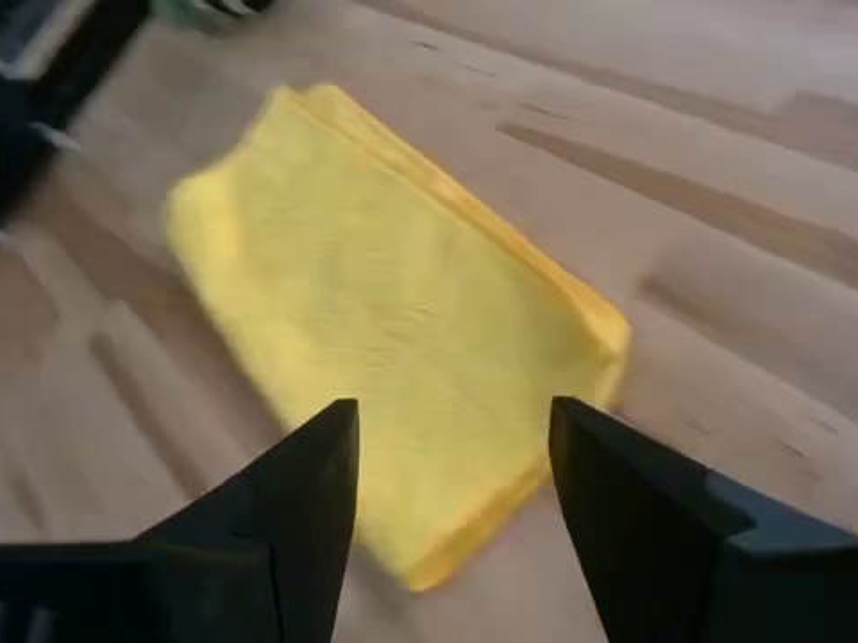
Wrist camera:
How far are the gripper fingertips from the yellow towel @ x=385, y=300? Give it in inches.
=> 8 in
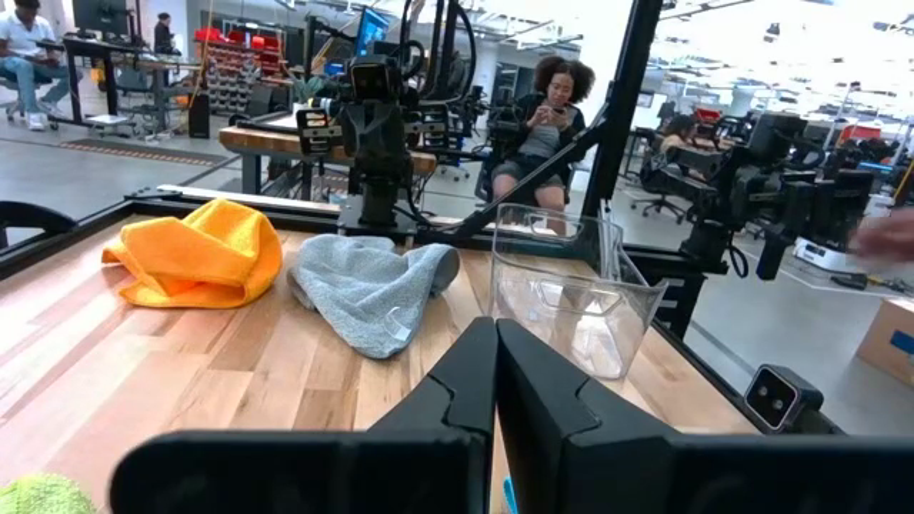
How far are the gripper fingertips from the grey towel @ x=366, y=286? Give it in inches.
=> 16 in
